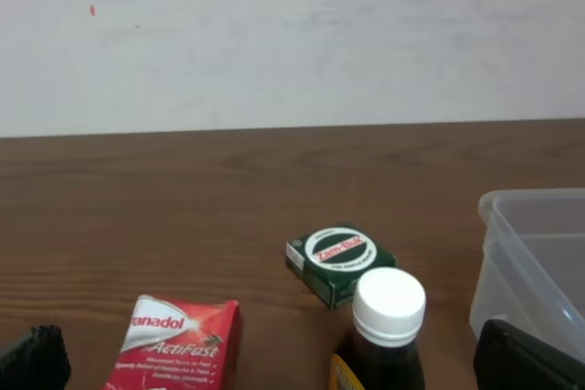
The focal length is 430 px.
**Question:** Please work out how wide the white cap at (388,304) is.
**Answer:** 0.029 metres

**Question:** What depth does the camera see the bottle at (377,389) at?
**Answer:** 0.197 metres

